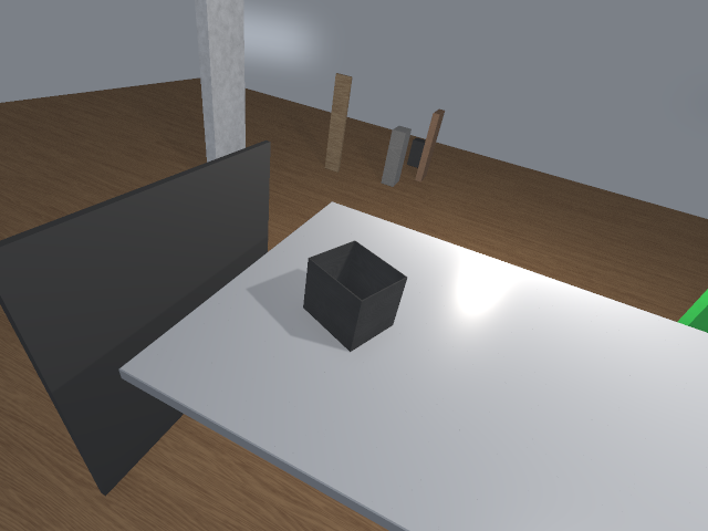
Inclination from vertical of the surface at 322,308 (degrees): 0°
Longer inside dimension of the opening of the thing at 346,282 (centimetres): 16 cm
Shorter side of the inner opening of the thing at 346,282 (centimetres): 13 cm
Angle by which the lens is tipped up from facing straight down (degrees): 55°
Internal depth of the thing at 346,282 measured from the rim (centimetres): 14 cm
